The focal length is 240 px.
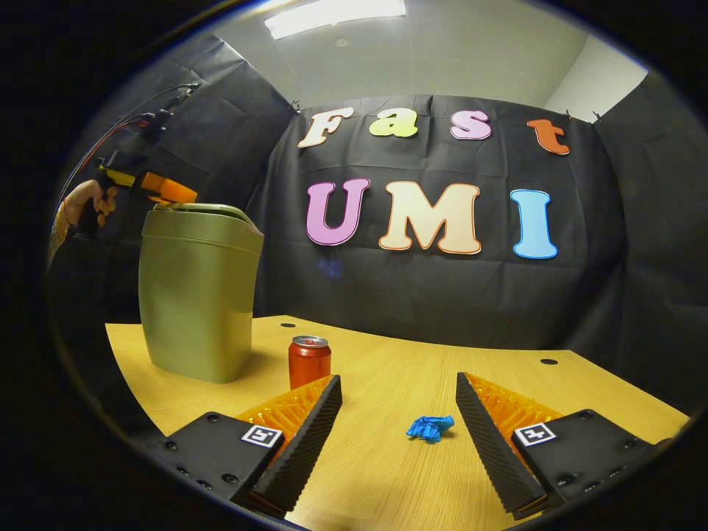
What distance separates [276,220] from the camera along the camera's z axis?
1166 millimetres

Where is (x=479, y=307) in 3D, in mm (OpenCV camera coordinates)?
(419, 161, 690)

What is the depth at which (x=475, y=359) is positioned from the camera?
547 millimetres

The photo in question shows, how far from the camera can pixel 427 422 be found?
0.717 ft

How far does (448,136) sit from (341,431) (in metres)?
1.154

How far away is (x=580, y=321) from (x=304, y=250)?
47.20 inches

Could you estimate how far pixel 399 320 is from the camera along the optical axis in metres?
0.823

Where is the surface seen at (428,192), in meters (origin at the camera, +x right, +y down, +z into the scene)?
(0.271, -0.322, 0.816)

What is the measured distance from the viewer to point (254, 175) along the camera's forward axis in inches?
47.12

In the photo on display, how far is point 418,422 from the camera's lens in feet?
0.732

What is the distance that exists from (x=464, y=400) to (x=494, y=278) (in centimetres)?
69.6

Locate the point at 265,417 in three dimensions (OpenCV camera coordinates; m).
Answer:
(-0.050, 0.082, 0.085)

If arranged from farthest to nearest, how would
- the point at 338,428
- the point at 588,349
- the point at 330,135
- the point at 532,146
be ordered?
1. the point at 330,135
2. the point at 532,146
3. the point at 588,349
4. the point at 338,428

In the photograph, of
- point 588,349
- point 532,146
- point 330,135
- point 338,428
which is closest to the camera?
point 338,428

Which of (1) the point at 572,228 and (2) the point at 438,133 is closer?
(1) the point at 572,228

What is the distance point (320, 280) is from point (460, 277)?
1.885ft

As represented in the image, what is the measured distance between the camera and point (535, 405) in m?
0.068

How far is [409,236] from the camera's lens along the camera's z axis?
825 millimetres

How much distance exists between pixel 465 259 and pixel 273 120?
1.384 meters

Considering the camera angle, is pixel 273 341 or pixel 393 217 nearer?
pixel 273 341

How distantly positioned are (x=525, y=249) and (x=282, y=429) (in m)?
0.837

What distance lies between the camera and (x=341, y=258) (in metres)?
0.956

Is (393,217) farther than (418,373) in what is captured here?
Yes
